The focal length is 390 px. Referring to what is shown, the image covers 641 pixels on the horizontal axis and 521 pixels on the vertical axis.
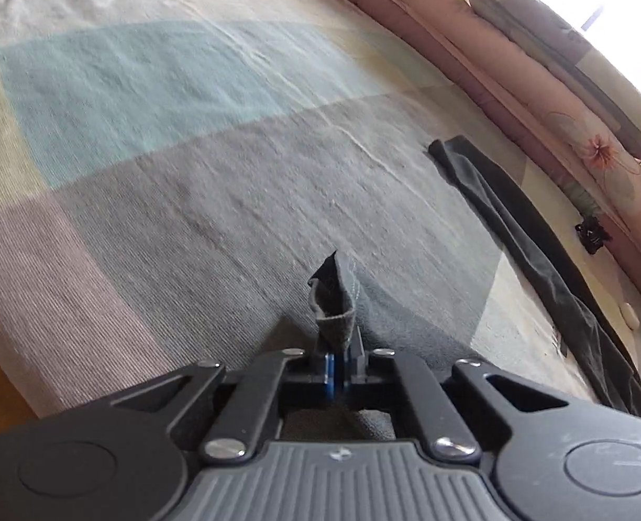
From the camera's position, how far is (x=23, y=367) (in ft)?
0.412

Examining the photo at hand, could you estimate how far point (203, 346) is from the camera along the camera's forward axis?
0.176m

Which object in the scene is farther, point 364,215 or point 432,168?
point 432,168

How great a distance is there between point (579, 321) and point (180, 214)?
0.413m

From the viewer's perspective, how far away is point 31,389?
124 mm

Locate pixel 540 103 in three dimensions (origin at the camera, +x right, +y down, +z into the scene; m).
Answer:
(0.483, -0.343, 0.714)

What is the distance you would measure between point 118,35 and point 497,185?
463mm

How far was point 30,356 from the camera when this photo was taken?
128mm

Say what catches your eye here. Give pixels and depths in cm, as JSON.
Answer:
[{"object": "pillow", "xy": [569, 50], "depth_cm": 68.0}, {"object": "checked cover", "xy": [145, 97], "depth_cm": 25.1}]

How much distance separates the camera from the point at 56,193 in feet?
0.574

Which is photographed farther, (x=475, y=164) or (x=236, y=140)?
(x=475, y=164)

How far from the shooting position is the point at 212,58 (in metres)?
0.328

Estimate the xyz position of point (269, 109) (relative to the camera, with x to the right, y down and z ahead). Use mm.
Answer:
(-46, -131, 323)

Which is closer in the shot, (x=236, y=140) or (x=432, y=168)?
(x=236, y=140)

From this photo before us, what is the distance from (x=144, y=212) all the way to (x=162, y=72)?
154 mm

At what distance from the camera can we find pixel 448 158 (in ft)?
1.447

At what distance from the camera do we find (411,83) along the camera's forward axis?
61.0 cm

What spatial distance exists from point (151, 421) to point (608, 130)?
98.6cm
